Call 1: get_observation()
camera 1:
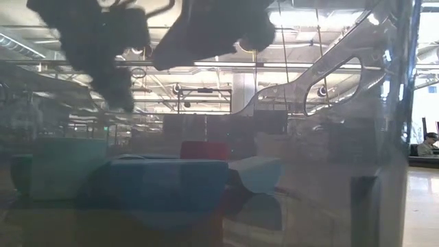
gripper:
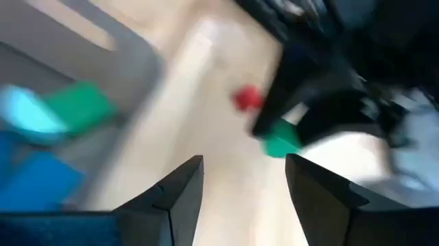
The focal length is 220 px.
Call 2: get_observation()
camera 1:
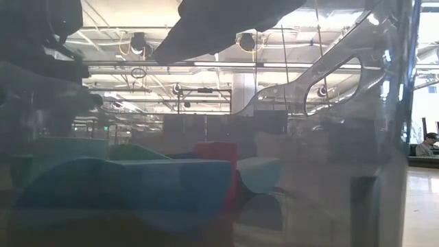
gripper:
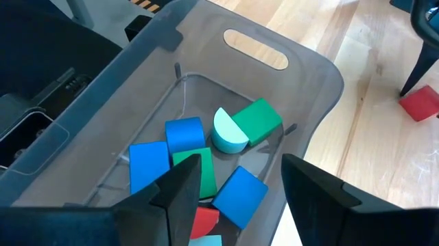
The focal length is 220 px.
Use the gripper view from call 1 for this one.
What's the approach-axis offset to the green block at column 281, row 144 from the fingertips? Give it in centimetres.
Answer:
6.1 centimetres
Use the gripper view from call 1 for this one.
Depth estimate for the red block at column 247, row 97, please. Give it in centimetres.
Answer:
29.4 centimetres
